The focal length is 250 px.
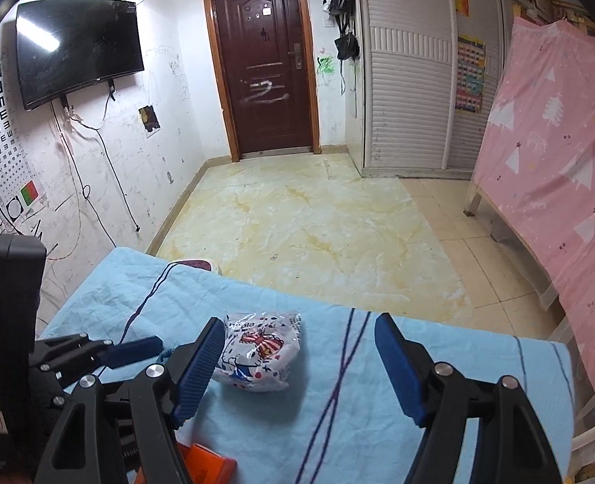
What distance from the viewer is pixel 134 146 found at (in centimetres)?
124.2

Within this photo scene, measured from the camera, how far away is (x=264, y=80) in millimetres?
2004

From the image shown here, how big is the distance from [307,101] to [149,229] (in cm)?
177.8

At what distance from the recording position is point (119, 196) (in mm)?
1124

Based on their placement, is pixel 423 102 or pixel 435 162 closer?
pixel 423 102

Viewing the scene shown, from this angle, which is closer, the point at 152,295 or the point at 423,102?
the point at 152,295

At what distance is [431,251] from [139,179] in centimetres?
179.7

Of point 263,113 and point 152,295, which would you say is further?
point 263,113

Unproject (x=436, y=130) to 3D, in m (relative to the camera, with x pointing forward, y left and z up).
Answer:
(1.690, -1.126, 0.922)

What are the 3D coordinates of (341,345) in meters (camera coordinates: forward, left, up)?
(0.181, -0.034, -0.079)

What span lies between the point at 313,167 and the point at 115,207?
1632mm

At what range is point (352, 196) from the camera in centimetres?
177.5

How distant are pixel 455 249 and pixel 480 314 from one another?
0.463 m

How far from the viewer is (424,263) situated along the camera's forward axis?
4.034ft

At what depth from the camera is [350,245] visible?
1387 millimetres

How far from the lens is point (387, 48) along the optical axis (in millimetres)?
1291

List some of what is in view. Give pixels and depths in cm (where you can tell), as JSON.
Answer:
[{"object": "cartoon packet", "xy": [262, 354], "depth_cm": 14.8}, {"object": "TV", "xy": [79, 50]}, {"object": "pink sheet", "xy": [563, 161]}, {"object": "yellow marble floor", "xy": [317, 231], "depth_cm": 150.4}]

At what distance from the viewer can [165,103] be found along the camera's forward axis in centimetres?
156.2
